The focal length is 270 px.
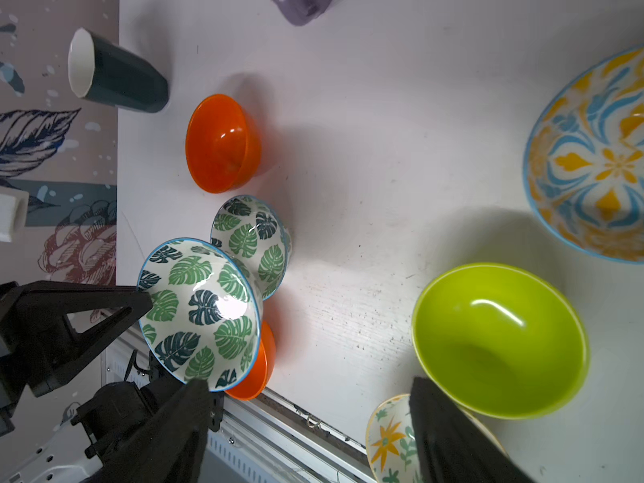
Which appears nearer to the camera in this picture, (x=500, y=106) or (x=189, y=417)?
(x=189, y=417)

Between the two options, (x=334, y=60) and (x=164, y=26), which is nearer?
(x=334, y=60)

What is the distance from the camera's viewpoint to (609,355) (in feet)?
0.736

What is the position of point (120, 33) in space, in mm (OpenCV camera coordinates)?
(-374, -361, 480)

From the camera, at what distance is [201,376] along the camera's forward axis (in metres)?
0.218

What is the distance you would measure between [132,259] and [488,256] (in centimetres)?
59.0

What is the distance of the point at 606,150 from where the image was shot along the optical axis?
0.703 ft

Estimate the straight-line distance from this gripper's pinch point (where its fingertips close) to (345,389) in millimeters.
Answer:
262

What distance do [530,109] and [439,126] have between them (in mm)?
68

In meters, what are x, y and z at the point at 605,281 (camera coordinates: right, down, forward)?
(0.219, 0.029, 0.221)

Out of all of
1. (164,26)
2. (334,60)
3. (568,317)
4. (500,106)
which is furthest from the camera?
(164,26)

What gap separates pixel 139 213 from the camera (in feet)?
1.622

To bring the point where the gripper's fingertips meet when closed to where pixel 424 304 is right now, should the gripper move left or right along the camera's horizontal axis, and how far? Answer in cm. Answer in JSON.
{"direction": "right", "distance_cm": 8.8}

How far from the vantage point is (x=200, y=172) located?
0.339m

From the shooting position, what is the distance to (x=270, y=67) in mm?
339

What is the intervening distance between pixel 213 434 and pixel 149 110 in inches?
20.17

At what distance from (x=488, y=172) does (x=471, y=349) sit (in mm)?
148

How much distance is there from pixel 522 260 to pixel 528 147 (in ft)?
0.302

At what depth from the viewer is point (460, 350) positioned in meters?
0.247

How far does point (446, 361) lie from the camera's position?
23.4 centimetres

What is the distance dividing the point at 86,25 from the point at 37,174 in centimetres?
27.8

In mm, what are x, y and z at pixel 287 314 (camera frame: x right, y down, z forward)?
(-46, 90, 358)

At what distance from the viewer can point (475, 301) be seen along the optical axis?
0.252 meters

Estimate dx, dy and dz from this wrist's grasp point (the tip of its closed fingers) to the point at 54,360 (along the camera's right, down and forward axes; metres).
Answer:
(-0.176, 0.024, 0.078)

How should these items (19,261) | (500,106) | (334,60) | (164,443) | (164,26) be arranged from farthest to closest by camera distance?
(19,261)
(164,26)
(334,60)
(500,106)
(164,443)

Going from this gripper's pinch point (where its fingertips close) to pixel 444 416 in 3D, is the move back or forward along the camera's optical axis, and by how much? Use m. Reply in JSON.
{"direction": "back", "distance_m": 0.018}

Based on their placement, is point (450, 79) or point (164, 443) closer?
point (164, 443)
